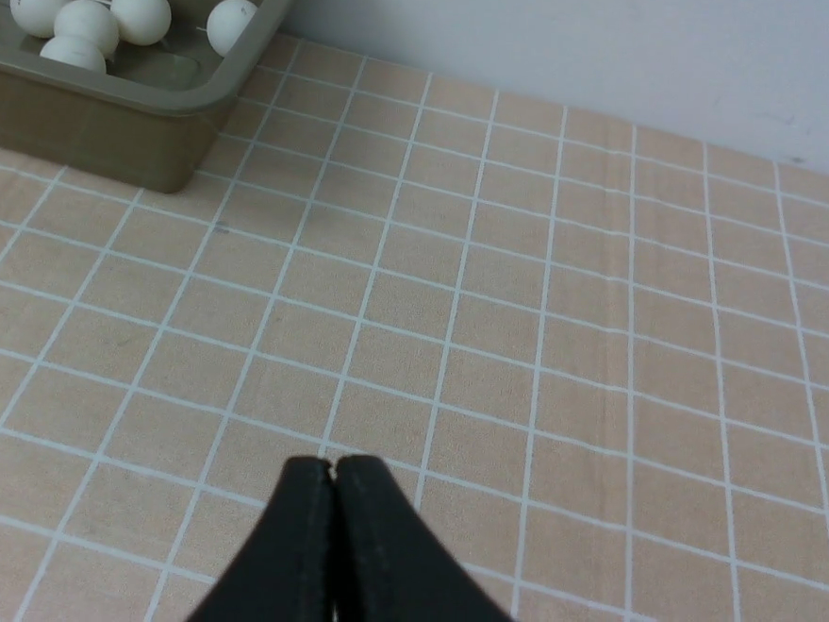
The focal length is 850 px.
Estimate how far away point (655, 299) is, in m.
0.48
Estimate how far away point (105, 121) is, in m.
0.45
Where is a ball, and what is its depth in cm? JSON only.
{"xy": [138, 5], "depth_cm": 55.8}
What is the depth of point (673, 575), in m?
0.38
